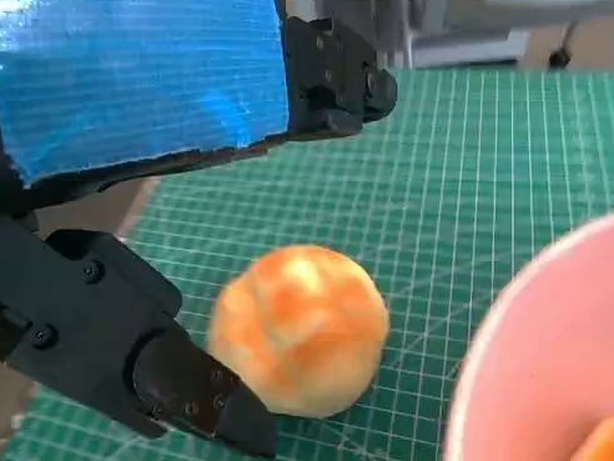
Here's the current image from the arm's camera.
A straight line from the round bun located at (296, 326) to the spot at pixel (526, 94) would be 23.2cm long.
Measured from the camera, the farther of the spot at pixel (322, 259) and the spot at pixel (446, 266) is the spot at pixel (446, 266).
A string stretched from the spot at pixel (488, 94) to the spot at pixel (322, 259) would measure 19.1cm.
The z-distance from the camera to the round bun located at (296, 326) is 18.8cm.
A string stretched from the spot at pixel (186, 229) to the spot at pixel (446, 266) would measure 14.9cm.
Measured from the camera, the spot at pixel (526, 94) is 31.8cm away.
